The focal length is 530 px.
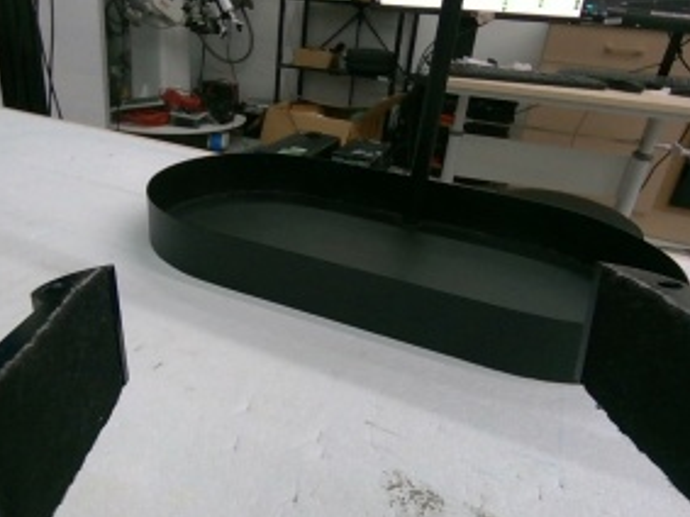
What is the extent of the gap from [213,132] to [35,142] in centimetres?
229.0

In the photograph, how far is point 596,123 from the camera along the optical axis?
234.8 centimetres

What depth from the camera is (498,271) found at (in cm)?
32.4

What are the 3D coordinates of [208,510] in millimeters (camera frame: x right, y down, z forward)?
(-39, 72, 147)

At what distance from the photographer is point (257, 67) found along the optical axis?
3249mm

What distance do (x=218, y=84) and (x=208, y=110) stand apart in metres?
0.18

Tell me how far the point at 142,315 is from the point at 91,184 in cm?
19.6

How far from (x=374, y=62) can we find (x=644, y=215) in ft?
5.10

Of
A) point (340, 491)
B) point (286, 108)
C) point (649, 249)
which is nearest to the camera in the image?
point (340, 491)

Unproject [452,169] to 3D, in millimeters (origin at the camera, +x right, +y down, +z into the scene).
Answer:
(365, -307, 1886)

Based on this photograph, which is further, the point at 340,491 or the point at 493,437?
the point at 493,437

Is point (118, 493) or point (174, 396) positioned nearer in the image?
point (118, 493)

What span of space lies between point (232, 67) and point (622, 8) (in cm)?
226.6

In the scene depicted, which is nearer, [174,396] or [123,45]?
[174,396]

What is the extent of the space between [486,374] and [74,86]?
213.4 cm

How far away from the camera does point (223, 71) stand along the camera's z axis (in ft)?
10.79

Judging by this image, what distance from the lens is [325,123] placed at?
2.64m

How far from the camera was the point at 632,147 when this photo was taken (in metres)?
2.31

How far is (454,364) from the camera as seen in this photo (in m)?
0.23

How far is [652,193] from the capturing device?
2340mm

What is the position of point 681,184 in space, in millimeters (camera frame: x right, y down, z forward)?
(1375, -305, 2317)

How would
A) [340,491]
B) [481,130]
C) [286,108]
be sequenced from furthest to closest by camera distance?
[286,108] → [481,130] → [340,491]

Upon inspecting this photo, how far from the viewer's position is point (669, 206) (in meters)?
2.35
